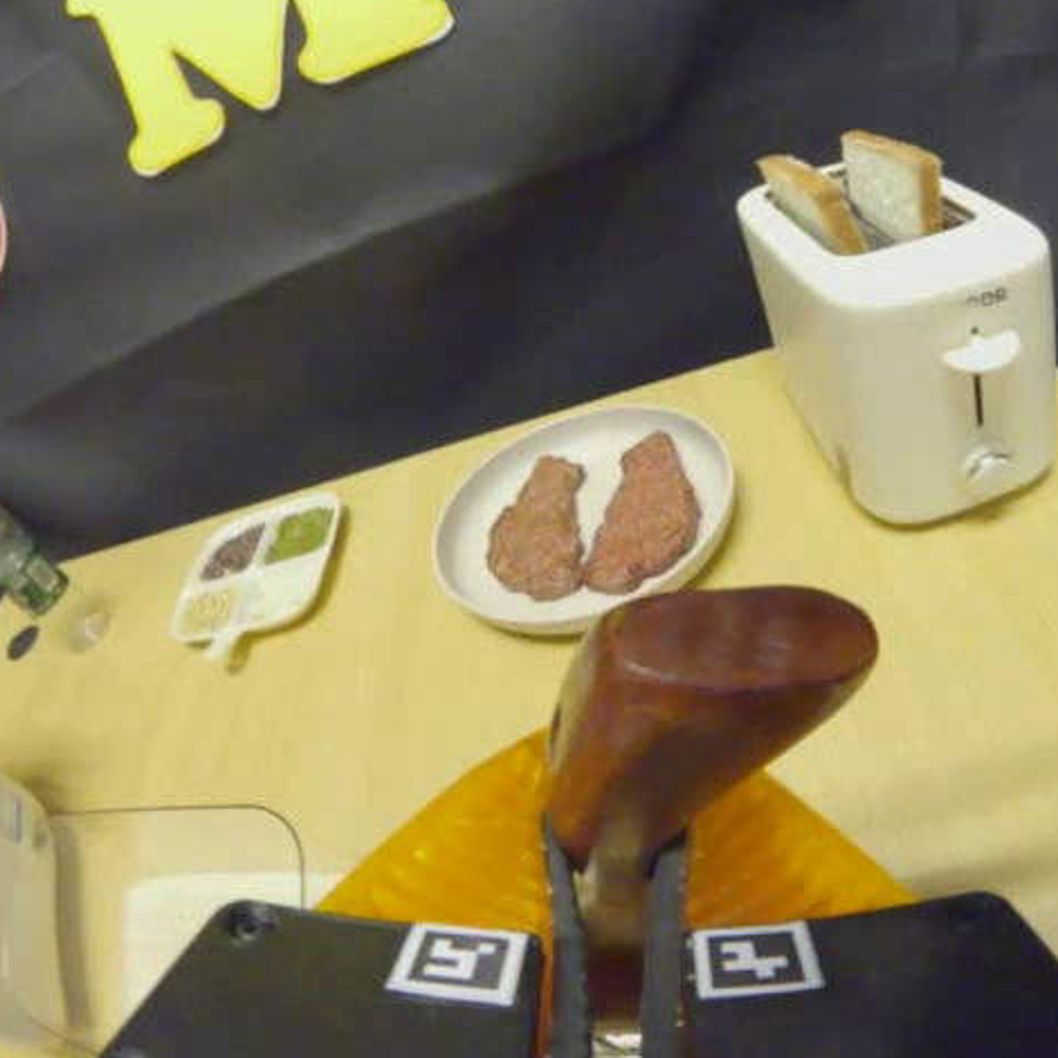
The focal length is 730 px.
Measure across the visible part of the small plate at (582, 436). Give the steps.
True size ≈ 20.4 cm
Edges: (440, 582), (727, 454)
Apparent size = √((727 - 440)² + (582 - 454)²) = 314 px
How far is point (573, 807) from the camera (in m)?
0.087
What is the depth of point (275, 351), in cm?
68.6
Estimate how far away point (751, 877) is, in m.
0.085
